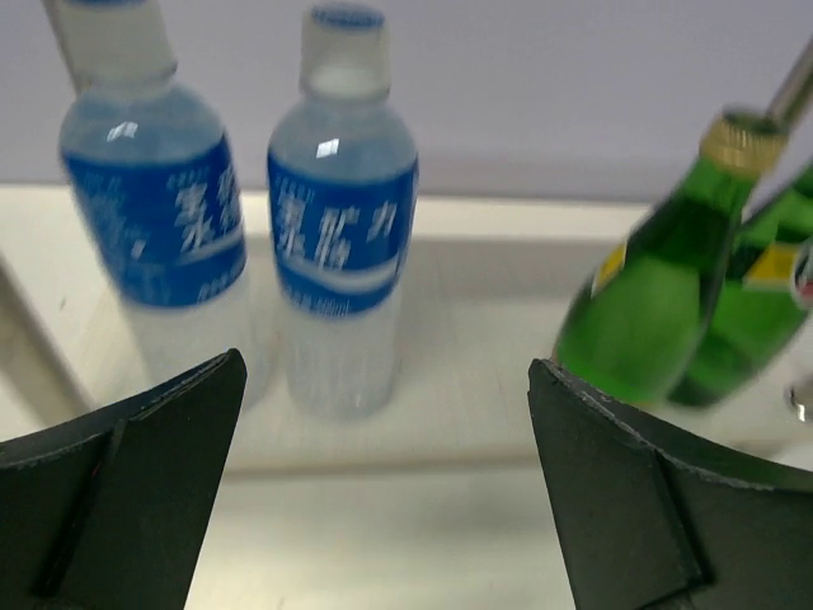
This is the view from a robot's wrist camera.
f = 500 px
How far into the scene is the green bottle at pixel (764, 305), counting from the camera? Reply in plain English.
I'd estimate 0.251 m.
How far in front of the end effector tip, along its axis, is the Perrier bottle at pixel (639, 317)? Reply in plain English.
Something like 0.067 m.
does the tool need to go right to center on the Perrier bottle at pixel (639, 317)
Yes
